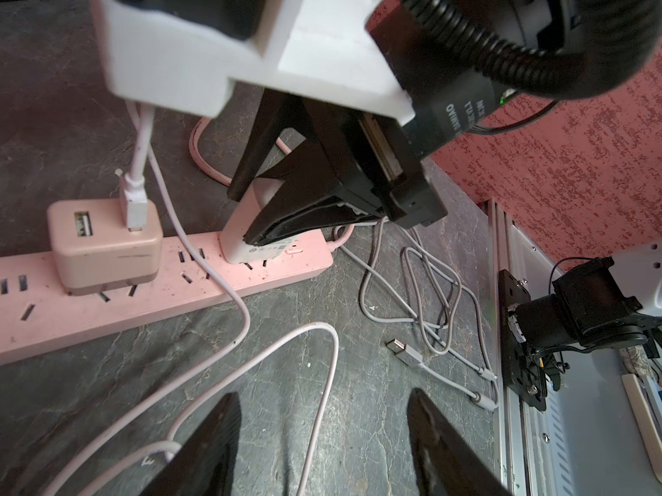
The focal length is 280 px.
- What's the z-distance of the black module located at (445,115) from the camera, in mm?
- I'd say 111 millimeters.
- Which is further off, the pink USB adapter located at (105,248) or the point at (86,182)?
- The point at (86,182) sits farther back.
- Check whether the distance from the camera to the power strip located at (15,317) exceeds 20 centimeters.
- No.
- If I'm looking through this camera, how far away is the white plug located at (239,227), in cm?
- Approximately 17.0 centimeters.
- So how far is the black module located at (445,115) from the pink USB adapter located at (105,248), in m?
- 0.151 meters
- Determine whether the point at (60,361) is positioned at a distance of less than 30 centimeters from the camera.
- Yes.
